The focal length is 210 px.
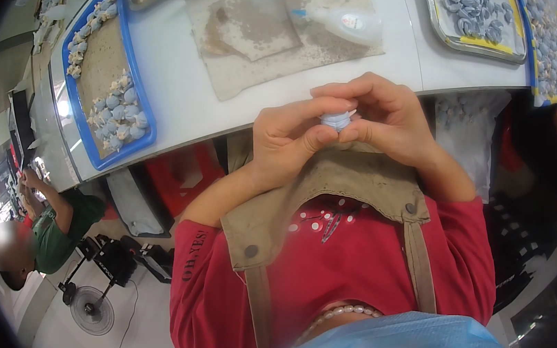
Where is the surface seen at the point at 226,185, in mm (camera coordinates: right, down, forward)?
(-68, 16, 271)

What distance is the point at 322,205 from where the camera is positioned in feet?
0.724

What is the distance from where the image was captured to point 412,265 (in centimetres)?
15.4

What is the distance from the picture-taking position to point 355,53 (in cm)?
21.9

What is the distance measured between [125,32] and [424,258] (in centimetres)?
50.3

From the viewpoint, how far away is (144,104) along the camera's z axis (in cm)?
26.8

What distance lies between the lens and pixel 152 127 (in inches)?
10.96

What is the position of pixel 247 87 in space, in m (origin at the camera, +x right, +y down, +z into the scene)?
(-0.041, -0.112, 0.257)

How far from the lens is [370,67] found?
223mm

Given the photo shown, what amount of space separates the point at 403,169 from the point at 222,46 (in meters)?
0.291

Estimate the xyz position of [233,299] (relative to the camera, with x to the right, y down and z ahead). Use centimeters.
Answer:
(-4.4, 11.9, 17.3)

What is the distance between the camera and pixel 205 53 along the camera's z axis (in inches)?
9.33

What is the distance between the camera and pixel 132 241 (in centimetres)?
200.8

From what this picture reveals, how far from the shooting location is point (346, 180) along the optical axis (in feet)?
0.629

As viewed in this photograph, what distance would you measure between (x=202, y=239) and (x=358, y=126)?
23.8cm
